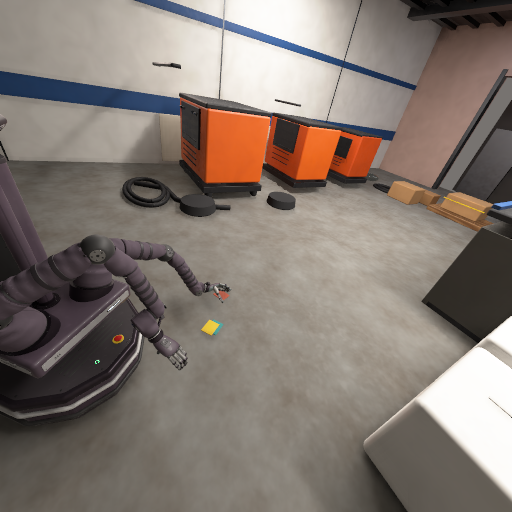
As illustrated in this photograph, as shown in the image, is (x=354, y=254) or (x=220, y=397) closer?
(x=220, y=397)

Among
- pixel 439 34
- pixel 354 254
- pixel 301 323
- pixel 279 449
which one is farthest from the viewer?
pixel 439 34

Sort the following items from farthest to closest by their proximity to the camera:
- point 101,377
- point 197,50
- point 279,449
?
point 197,50
point 279,449
point 101,377

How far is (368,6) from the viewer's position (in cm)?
429.8

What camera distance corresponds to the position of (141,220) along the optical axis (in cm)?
246.7

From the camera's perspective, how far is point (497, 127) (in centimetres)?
537.0

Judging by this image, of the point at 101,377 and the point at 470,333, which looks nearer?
the point at 101,377

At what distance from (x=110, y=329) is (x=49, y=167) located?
133.46 inches

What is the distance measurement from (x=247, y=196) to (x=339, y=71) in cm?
364.2

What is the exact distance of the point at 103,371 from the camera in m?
0.969

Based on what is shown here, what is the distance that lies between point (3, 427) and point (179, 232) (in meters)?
1.741

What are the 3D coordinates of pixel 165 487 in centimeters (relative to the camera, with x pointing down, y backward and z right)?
(90.3, -90.2, -35.3)

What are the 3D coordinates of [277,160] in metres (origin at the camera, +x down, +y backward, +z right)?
(-1.714, -4.151, 0.386)

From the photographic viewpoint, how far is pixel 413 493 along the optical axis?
904 millimetres

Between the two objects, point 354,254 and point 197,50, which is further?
point 197,50

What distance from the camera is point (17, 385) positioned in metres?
0.879

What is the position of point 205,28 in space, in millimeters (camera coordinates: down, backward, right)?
(-3328, -3384, -739)

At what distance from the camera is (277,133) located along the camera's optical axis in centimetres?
398.7

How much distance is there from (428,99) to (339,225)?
212.10 inches

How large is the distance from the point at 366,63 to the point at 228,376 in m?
6.518

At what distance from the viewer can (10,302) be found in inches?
26.26

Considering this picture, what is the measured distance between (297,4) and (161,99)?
270.9 cm

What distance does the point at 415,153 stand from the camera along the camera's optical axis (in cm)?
623.0
